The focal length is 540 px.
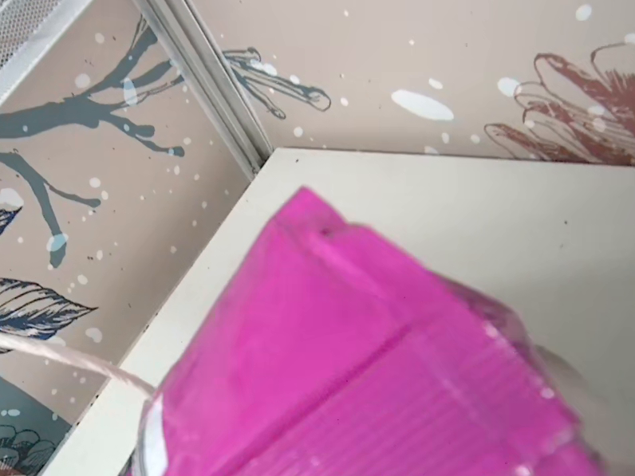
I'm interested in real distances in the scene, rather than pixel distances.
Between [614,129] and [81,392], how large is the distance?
0.635 m

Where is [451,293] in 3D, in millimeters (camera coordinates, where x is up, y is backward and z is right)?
(-7, -77, 16)

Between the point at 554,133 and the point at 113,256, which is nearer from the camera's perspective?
the point at 554,133

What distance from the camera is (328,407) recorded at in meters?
0.073

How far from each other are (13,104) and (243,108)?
1.034 ft

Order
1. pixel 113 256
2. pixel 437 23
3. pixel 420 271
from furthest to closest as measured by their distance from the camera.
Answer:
pixel 113 256 > pixel 437 23 > pixel 420 271

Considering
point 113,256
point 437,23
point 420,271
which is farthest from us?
point 113,256

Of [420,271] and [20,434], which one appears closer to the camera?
[420,271]

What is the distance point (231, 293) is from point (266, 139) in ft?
2.426

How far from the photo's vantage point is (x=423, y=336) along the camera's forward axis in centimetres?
7.4

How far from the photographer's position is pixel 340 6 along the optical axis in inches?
23.23

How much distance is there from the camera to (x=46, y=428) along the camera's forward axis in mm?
641

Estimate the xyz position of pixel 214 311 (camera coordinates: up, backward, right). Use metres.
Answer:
(-0.012, -0.091, -0.018)

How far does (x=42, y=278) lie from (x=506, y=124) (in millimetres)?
530

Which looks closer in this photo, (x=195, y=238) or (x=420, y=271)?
(x=420, y=271)

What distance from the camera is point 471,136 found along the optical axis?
0.625 m

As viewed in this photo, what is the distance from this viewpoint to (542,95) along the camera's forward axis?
55.5 cm

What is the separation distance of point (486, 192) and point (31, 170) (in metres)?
0.488

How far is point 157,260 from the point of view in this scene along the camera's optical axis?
74.6cm

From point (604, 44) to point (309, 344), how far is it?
490mm

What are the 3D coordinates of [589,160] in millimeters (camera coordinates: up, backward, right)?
(57, -572, 228)

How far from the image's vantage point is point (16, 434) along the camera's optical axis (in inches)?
23.98

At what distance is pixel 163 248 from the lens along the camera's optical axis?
75.0 centimetres
